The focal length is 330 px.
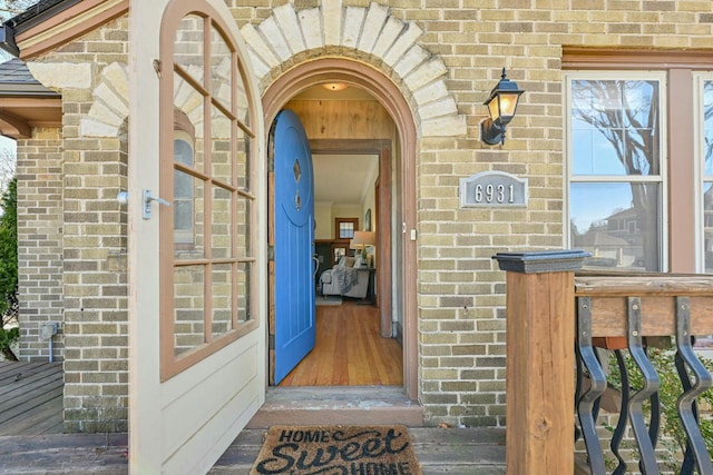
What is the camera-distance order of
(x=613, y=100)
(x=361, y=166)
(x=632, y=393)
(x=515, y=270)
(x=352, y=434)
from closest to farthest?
(x=515, y=270) → (x=632, y=393) → (x=352, y=434) → (x=613, y=100) → (x=361, y=166)

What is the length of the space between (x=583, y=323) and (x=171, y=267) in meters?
1.53

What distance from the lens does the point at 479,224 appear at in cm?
209

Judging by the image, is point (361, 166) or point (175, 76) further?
point (361, 166)

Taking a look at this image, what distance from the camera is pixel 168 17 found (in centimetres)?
126

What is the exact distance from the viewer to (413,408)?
81.3 inches

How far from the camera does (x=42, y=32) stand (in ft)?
6.36

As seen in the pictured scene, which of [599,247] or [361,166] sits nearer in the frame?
[599,247]

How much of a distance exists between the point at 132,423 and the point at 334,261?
30.7ft

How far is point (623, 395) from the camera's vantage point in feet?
4.24

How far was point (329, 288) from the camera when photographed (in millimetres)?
6316

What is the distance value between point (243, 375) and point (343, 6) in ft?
7.47

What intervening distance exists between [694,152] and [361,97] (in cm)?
261

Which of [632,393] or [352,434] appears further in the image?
[352,434]

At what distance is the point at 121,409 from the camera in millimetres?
2018

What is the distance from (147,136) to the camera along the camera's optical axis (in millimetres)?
1161

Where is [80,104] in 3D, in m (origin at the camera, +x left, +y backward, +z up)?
(1.67, -2.01, 0.81)

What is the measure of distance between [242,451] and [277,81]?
7.39ft

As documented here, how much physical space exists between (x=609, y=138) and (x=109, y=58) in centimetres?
332

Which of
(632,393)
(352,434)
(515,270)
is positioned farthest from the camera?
(352,434)

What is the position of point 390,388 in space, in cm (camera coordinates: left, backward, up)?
(-24, -230, -105)

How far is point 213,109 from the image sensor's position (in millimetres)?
1606

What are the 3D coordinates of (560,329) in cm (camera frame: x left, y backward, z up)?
(-70, -113, -32)
